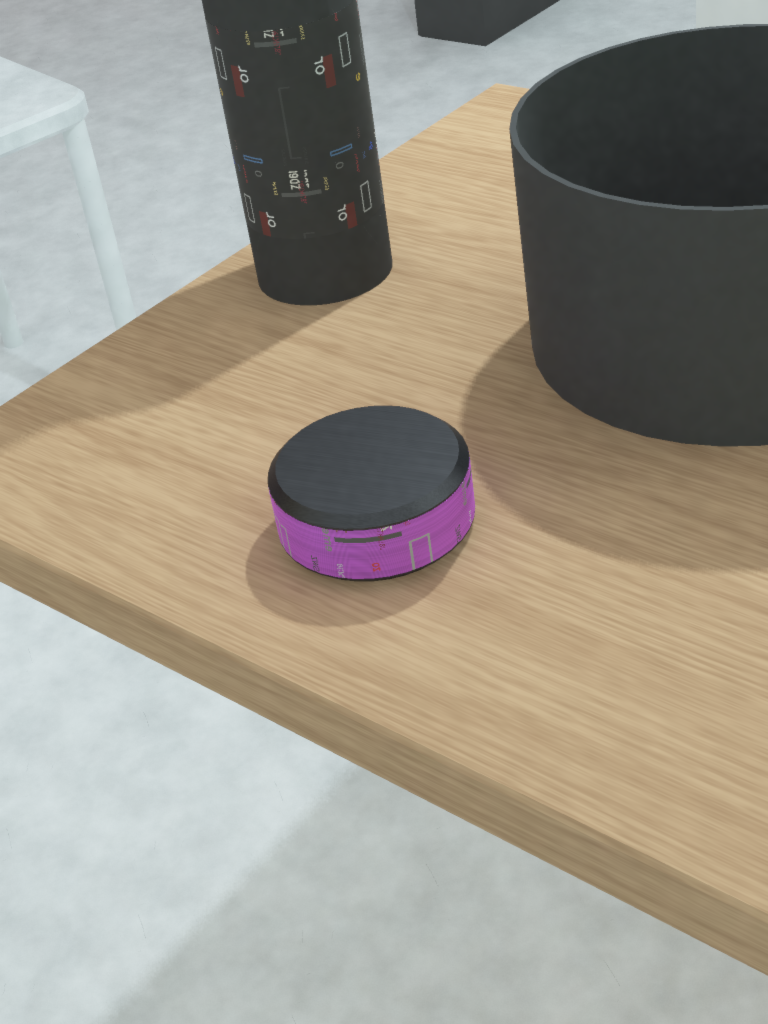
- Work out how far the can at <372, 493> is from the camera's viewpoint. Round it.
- 23 inches
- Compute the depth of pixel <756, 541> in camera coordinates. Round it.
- 23 inches
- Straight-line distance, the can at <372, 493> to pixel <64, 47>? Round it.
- 112 inches
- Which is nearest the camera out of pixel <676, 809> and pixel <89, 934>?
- pixel <676, 809>
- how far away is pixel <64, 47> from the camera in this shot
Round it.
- 124 inches
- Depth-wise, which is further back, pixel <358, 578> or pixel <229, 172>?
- pixel <229, 172>
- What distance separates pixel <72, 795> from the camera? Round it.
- 55 inches
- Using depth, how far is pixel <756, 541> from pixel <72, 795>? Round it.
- 38 inches
